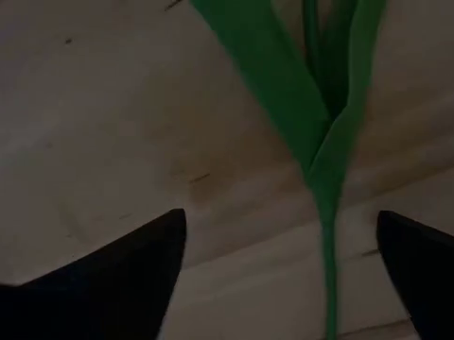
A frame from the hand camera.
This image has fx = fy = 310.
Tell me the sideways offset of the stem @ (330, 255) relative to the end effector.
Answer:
right by 0.7 inches
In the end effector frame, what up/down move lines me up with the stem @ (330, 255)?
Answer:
down by 0.6 inches
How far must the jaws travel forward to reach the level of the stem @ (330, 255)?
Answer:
~0.2 inches
